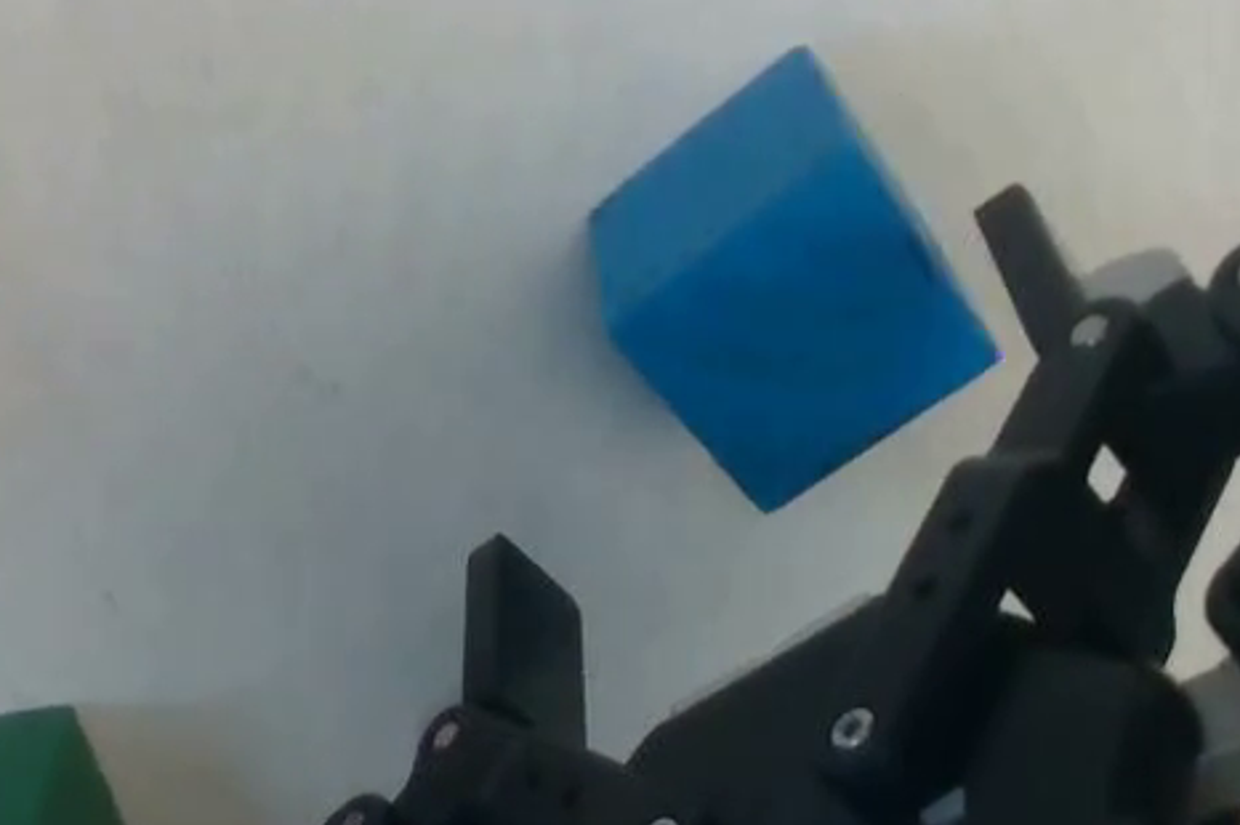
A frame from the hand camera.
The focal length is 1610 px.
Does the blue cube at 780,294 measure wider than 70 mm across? nope
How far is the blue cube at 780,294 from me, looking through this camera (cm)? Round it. 26 cm
